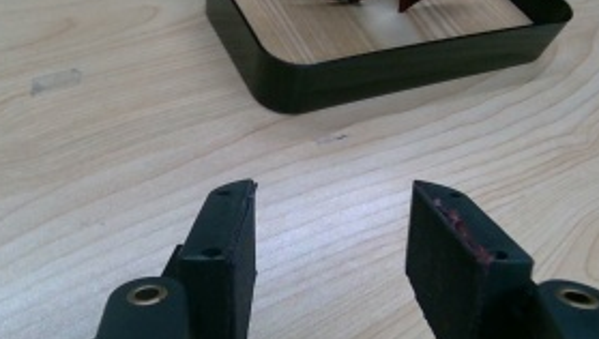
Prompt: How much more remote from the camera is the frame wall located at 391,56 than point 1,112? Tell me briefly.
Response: 0.032 m farther.

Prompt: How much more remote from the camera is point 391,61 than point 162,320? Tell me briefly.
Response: 0.162 m farther.

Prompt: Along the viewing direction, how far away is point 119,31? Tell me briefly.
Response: About 0.234 m.

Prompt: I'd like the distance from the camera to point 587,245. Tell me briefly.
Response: 0.212 m from the camera.

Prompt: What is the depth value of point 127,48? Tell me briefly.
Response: The depth is 0.228 m.

